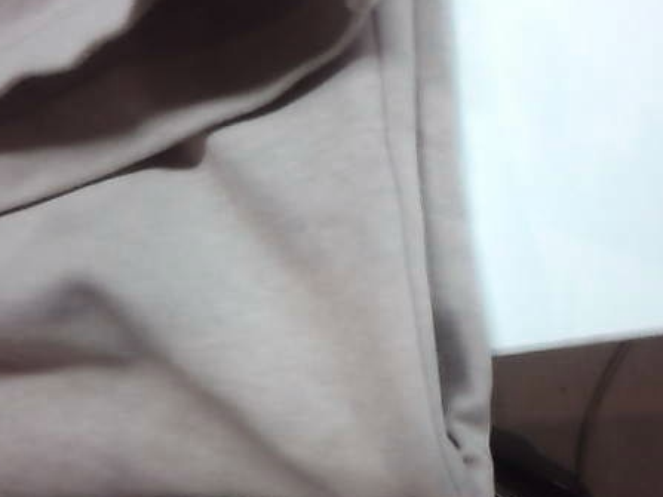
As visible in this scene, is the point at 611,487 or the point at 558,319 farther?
the point at 611,487

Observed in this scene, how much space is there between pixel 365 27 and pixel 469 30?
0.02 m

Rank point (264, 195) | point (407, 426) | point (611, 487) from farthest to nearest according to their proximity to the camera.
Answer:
point (611, 487) → point (264, 195) → point (407, 426)

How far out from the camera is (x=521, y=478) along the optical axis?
84.4 centimetres

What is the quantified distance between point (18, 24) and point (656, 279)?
0.17m

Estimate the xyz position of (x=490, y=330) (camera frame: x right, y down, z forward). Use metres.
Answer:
(0.033, 0.017, 0.136)

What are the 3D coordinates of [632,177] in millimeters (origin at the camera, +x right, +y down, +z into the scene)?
(57, -14, 125)

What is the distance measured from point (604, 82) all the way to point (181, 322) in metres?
0.10

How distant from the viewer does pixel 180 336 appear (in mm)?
151

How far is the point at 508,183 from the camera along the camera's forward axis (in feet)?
0.44

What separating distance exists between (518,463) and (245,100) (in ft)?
2.74

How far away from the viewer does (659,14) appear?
123 millimetres

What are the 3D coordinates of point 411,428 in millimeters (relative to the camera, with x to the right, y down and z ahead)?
(15, 33, 121)

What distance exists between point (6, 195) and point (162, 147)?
0.05 m

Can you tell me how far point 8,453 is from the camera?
0.565 feet

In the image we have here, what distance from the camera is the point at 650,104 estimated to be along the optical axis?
0.12 m

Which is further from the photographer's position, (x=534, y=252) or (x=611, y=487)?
(x=611, y=487)

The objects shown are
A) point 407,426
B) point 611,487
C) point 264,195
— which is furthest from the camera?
point 611,487

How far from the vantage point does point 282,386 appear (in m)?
0.14

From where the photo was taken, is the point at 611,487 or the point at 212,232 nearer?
the point at 212,232

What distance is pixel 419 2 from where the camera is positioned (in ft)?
0.47

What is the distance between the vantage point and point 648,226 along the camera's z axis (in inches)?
4.90

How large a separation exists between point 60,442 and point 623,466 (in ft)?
2.75
